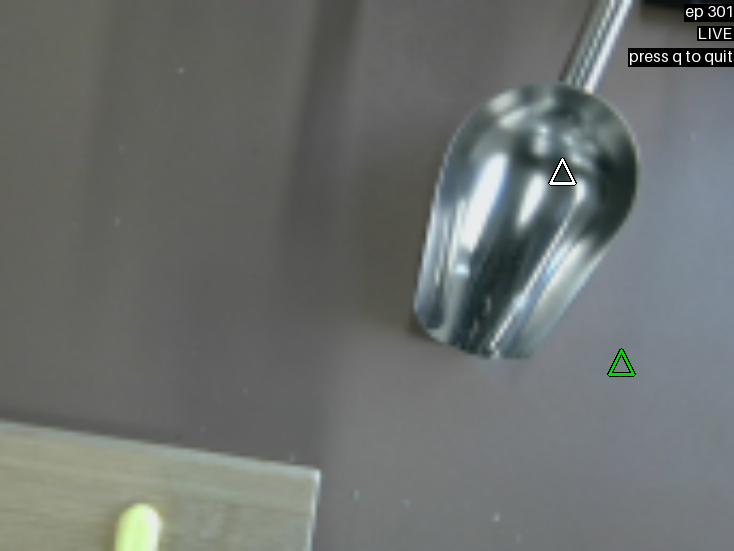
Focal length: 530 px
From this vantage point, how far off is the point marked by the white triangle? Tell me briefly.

Roughly 27.8 centimetres.

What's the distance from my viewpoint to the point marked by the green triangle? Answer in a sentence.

Its depth is about 30.5 centimetres.

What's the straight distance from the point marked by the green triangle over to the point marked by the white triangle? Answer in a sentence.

I get 11.6 centimetres.

